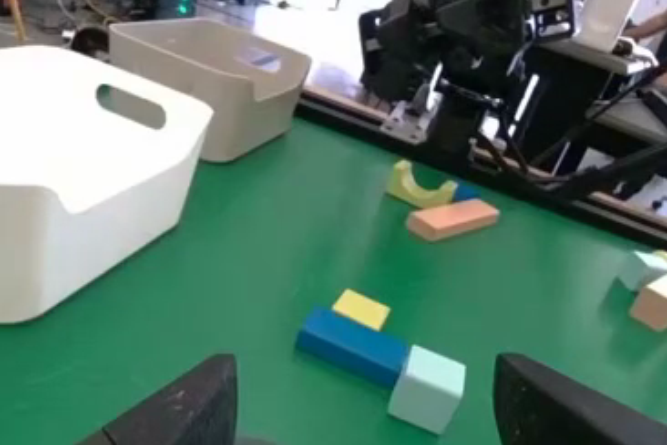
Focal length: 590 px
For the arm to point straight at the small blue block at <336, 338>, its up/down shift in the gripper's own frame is 8 cm down.
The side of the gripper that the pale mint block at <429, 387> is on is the right.
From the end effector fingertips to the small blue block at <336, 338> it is 22 cm.
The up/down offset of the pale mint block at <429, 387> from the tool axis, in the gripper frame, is 9 cm down.
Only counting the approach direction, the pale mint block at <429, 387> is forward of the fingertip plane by 17 cm.
